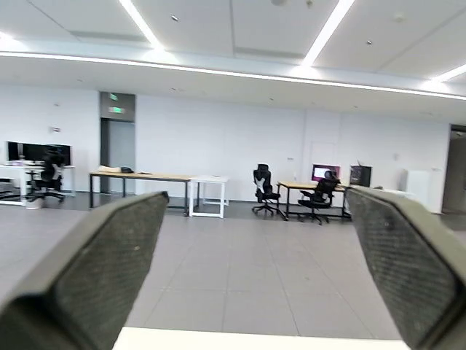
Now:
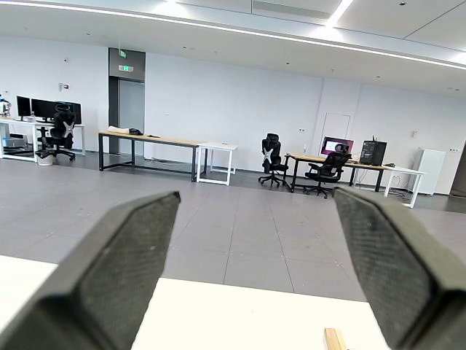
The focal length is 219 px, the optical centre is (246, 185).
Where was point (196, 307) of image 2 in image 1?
out of view
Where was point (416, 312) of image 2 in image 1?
on the gripper
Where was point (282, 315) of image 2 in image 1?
out of view
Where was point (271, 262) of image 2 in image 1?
[270, 298]
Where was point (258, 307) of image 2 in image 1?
out of view
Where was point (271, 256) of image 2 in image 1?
[270, 291]
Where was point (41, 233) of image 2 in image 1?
hidden
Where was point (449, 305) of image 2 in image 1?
on the gripper
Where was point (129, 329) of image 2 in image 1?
on the gripper
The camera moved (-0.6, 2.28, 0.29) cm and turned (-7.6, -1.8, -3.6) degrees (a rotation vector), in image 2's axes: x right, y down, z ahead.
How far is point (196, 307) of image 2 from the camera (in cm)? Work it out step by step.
Same point in image 1: out of view, so can't triangulate
Depth ≈ 37.6 cm
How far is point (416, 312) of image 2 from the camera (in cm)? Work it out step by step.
Same point in image 1: it moves with the camera, so can't triangulate
Depth ≈ 5.3 cm
